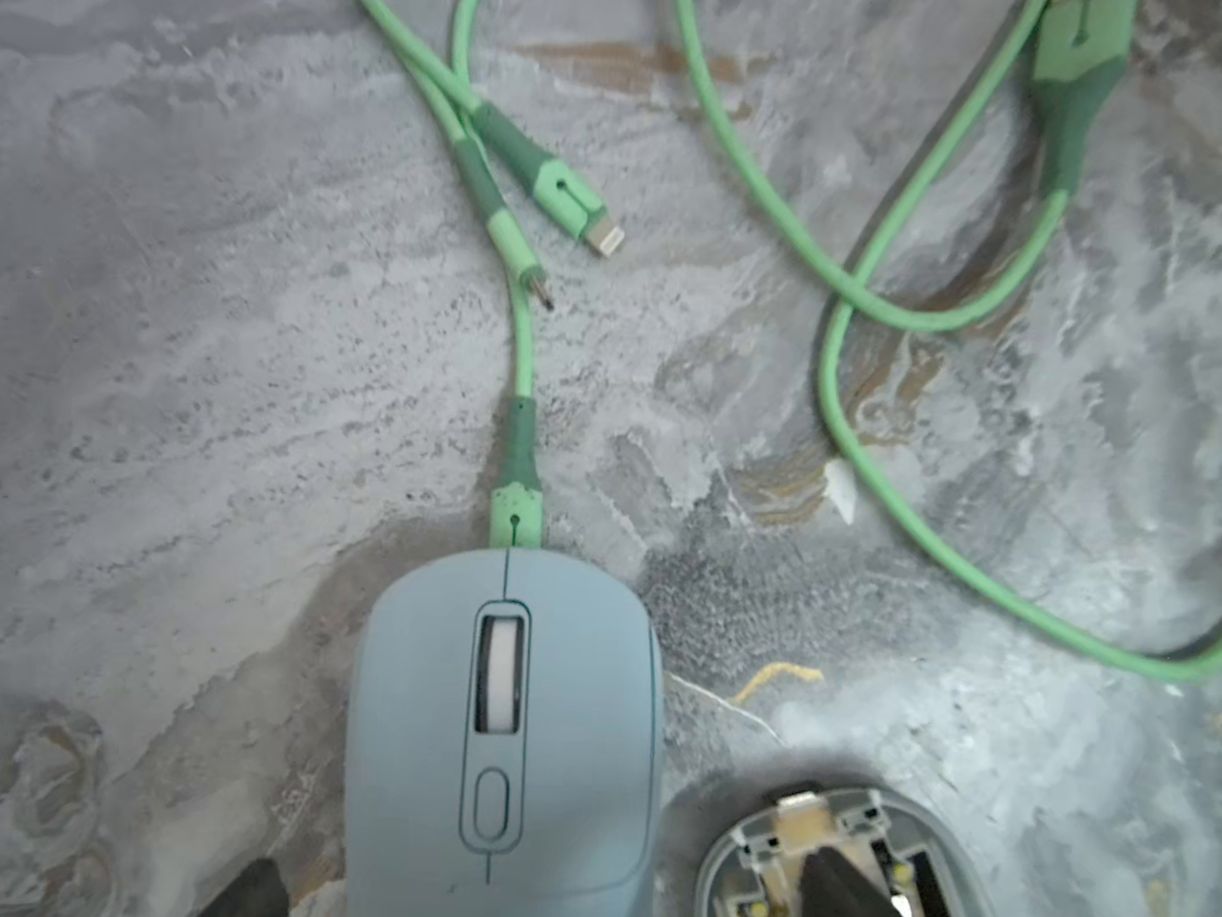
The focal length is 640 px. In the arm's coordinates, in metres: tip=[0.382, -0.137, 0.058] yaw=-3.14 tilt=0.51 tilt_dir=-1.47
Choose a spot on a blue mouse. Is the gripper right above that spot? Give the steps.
Blue mouse: pixel (507, 679)
Going straight down, the gripper lands at: (547, 863)
Error right in the image ≈ -0.006 m
Error up in the image ≈ 0.026 m
Image right, in the arm's axes = (cos(yaw), sin(yaw)) = (cos(-3.14), sin(-3.14)) = (-1.000, -0.002)
Image up, in the arm's axes = (-sin(yaw), cos(yaw)) = (0.002, -1.000)
Move = error right × image right + error up × image up = -0.006 × (-1.000, -0.002) + 0.026 × (0.002, -1.000) = (0.006, -0.026) m
Goal = tip + move = (0.382, -0.137) + (0.006, -0.026) = (0.388, -0.163) m
Distance to move = √(0.006² + (-0.026)²) = 0.027 m
Lined up (within 0.02 m)? 0.027 ≥ 0.02, so no
